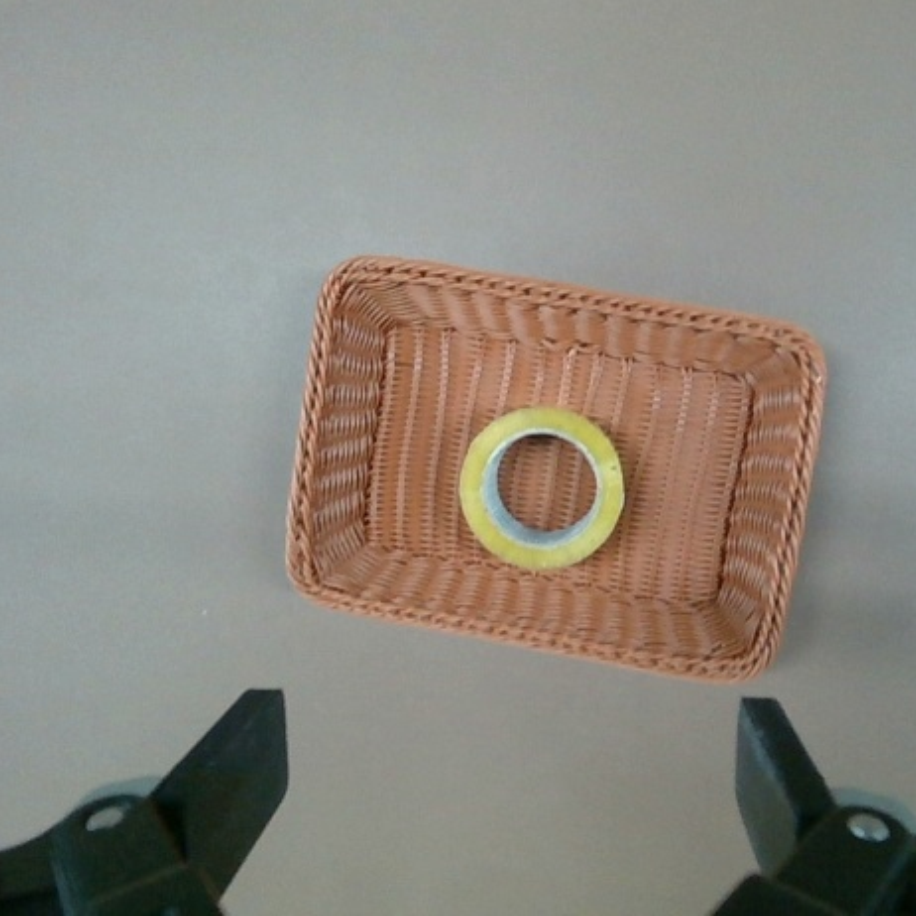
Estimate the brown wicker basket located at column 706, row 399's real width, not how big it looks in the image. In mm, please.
243 millimetres

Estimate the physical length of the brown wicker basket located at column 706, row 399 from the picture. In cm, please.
34.5 centimetres

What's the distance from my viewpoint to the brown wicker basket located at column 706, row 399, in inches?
22.3 inches

